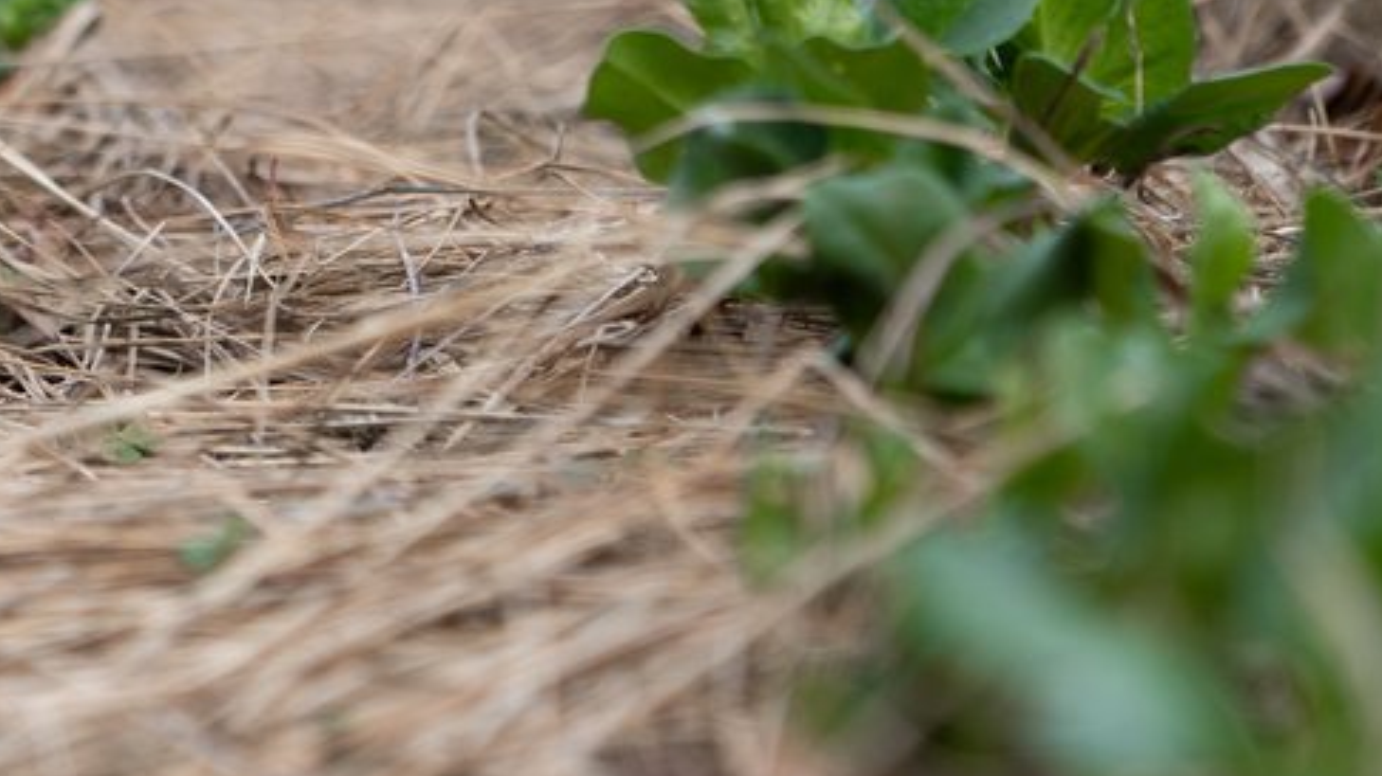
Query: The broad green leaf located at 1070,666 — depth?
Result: Approximately 54.3 cm.
